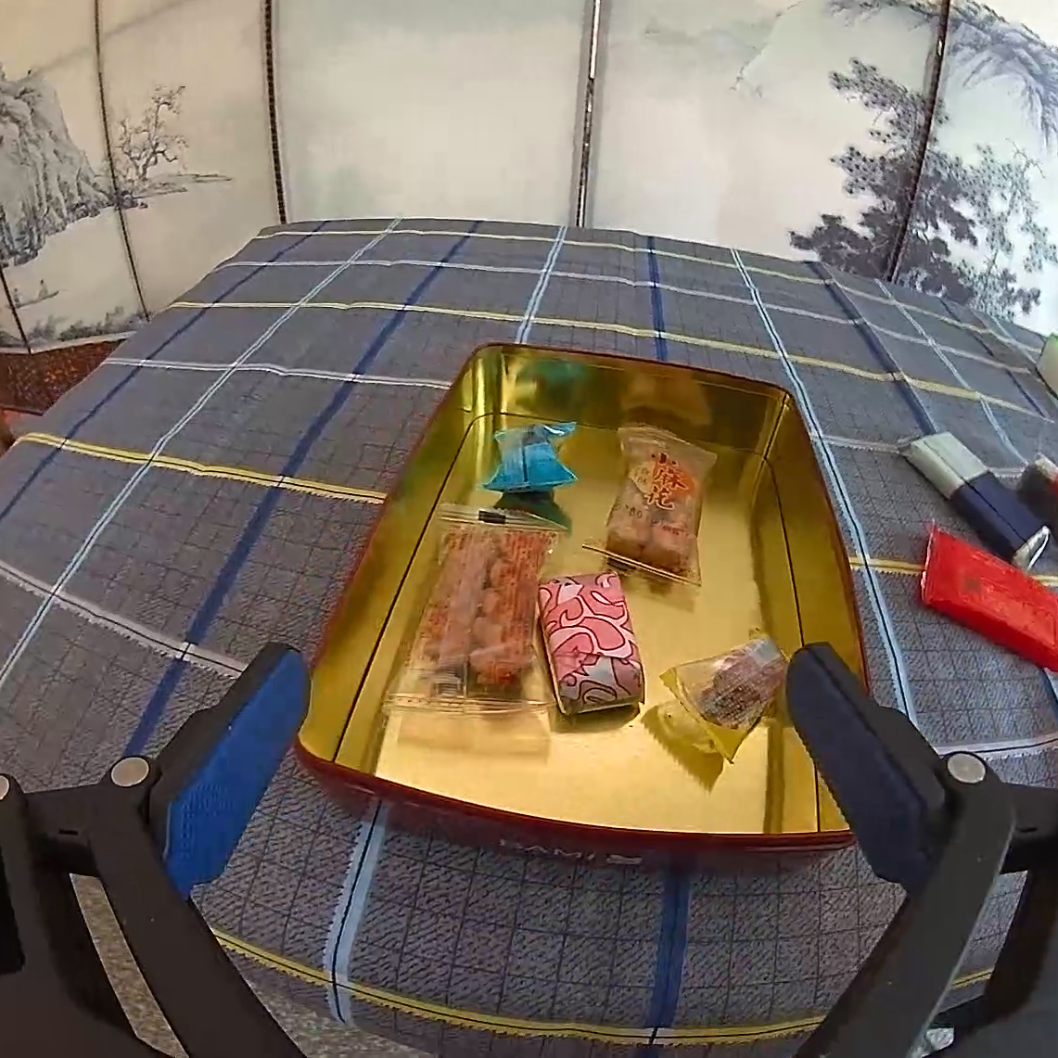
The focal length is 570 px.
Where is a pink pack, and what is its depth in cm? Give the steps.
Location: (588, 642)
Endpoints: (544, 656), (634, 633)
Span in the image = √((634 − 544)² + (656 − 633)²) = 93 px
Real span ≈ 3.3 cm
Distance = focal length × real span / span in the image = 570 × 3.3 / 93 = 20.2 cm
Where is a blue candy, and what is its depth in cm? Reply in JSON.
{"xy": [532, 454], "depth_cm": 27.5}
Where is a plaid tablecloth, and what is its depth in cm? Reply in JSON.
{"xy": [201, 427], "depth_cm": 31.8}
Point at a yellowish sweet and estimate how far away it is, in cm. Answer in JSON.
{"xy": [725, 688], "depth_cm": 19.1}
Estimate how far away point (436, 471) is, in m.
0.268
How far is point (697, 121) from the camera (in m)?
0.663
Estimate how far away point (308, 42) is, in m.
0.614
